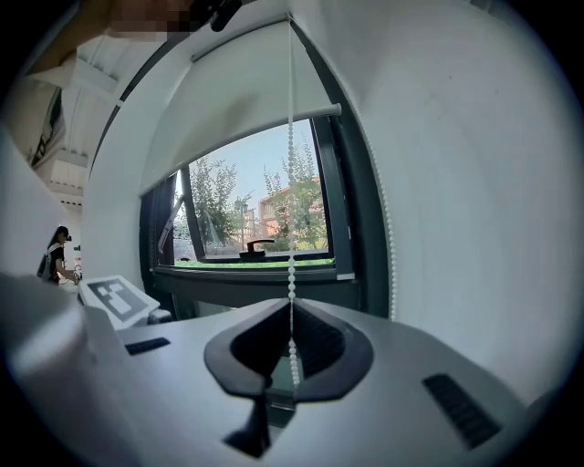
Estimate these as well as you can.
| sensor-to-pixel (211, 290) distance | 31.9 cm. |
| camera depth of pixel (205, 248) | 61.4 cm. |
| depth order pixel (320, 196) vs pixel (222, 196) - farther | Pixel (222, 196). |
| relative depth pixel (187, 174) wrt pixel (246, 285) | 26.5 cm. |
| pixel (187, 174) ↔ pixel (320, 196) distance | 65.0 cm. |
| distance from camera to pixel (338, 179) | 25.2 cm. |
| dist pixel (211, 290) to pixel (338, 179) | 40.8 cm. |
